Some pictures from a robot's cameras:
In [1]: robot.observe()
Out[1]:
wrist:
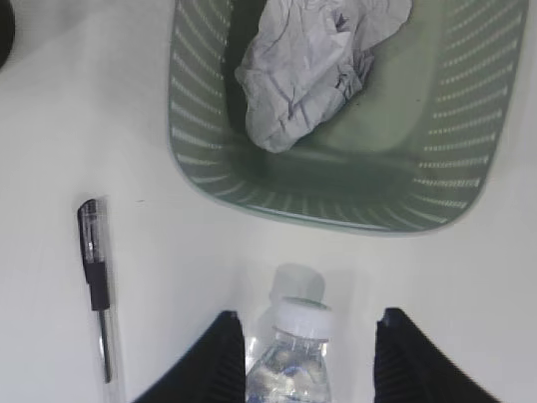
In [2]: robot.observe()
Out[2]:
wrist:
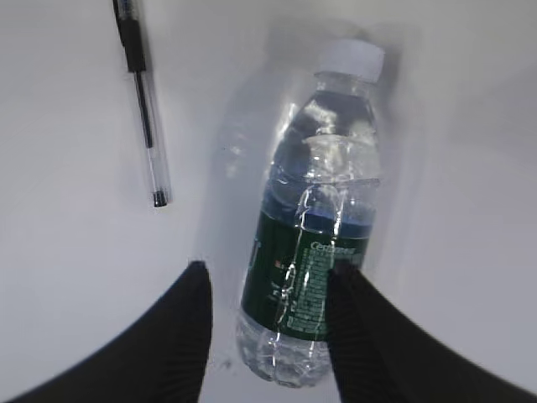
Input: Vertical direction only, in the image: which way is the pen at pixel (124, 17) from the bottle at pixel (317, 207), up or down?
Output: up
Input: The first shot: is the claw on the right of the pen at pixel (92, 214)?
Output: yes
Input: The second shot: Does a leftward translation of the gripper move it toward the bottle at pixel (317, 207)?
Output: no
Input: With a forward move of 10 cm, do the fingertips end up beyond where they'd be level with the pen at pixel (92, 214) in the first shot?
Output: no
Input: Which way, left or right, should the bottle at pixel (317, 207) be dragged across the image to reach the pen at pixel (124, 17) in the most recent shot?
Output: left
